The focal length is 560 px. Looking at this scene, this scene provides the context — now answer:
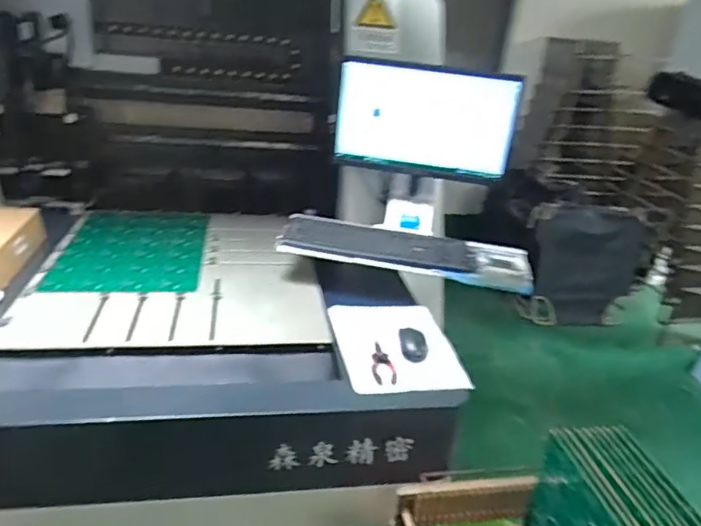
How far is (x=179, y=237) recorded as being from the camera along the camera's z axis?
158.6 centimetres

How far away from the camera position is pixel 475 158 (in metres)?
1.389

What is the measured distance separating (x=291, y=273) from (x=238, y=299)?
18.8 cm

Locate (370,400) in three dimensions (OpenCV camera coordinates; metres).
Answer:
(0.036, 0.250, 1.015)

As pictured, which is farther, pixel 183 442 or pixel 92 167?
pixel 92 167

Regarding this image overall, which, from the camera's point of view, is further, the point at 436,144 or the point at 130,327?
the point at 436,144

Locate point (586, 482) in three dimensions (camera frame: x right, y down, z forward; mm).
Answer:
(347, 323, 821)

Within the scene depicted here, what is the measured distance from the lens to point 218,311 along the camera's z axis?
3.984 feet

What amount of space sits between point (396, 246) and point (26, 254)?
90.2cm

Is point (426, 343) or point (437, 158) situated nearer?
point (426, 343)

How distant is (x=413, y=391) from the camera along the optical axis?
102.9cm

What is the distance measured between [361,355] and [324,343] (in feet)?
0.276

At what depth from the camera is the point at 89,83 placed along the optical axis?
5.933 ft

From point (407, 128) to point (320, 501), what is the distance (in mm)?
899

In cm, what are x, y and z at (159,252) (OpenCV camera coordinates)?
(-50.3, -2.7, 147.1)

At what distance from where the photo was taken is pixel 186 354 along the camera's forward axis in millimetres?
1083

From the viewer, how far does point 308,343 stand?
114.2cm

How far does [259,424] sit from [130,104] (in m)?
1.376

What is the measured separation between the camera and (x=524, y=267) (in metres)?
1.346

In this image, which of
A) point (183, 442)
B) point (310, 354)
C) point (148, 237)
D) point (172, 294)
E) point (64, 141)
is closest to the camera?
point (183, 442)

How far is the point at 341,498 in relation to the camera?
46.97 inches

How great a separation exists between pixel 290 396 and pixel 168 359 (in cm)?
24.7

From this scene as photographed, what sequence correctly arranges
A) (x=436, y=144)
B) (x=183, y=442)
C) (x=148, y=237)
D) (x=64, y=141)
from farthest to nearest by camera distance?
(x=64, y=141), (x=148, y=237), (x=436, y=144), (x=183, y=442)
